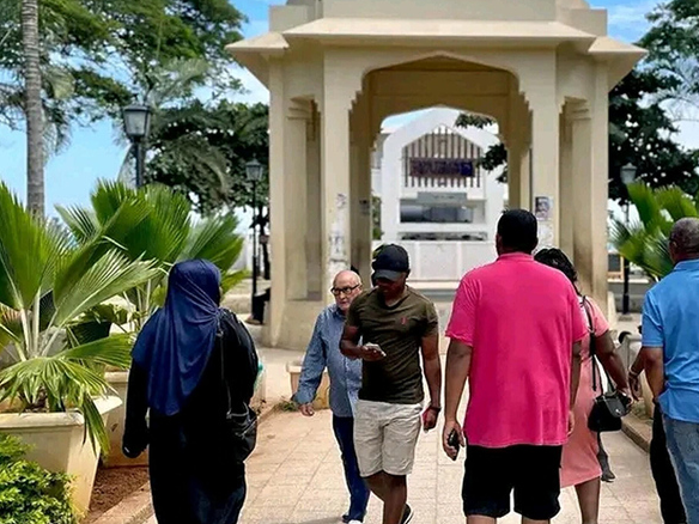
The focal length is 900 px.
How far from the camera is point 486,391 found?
3.98 metres

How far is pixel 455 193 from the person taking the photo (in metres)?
52.0

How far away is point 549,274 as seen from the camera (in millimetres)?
4002

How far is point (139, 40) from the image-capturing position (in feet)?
95.4

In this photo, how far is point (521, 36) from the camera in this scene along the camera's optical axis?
45.4ft

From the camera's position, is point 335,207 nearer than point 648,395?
No

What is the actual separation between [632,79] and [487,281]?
22837 millimetres

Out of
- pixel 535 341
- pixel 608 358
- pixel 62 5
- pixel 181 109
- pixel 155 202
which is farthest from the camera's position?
pixel 181 109

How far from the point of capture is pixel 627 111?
2520 centimetres

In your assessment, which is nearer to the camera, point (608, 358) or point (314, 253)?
point (608, 358)

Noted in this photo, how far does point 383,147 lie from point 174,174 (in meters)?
24.4

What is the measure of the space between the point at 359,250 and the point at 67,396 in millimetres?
14365

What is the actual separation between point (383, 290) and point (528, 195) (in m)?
13.9

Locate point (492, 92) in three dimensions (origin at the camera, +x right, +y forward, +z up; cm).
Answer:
(301, 1879, 357)

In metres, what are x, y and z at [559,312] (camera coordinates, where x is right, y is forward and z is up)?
(0.93, 3.96, -0.23)

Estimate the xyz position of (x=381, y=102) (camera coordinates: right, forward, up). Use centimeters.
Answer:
(68, 1913, 341)

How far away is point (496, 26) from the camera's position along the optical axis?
14.2 m

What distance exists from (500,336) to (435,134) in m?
49.7

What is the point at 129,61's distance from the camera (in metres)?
29.0

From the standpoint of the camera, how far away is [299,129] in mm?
15469

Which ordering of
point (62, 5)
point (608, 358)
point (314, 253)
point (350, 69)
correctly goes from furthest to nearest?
1. point (62, 5)
2. point (314, 253)
3. point (350, 69)
4. point (608, 358)

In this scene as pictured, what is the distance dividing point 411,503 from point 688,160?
21542 mm
